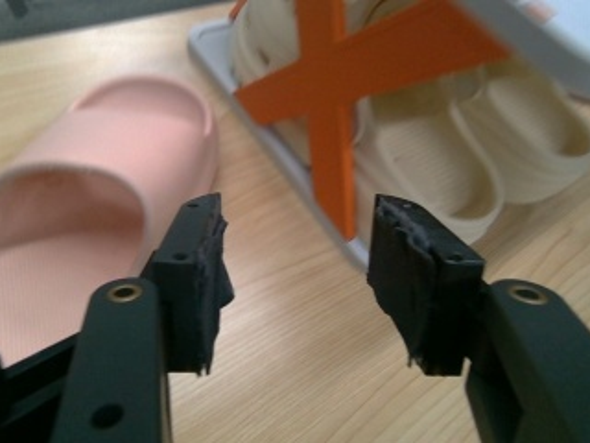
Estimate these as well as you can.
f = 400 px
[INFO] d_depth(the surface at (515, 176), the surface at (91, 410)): 10 inches
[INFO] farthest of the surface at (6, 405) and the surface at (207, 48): the surface at (207, 48)
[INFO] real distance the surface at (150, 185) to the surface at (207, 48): 8 inches
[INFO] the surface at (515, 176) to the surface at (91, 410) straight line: 12 inches
